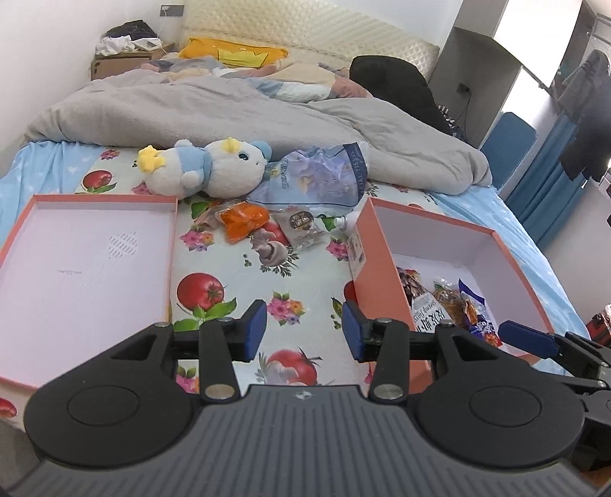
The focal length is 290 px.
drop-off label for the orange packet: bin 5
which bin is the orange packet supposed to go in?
it should go in bin 5.
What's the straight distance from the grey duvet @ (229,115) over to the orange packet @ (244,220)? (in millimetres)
350
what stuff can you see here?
plush toy, packets, open containers, bed, gripper
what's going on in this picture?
a black gripper is held over a table with a fruit-patterned cloth, with a plush toy, some packets and two open containers on it and a bed behind.
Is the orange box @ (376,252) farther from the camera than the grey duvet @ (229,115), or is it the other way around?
grey duvet
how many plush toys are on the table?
just one
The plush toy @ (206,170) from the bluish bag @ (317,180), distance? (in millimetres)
218
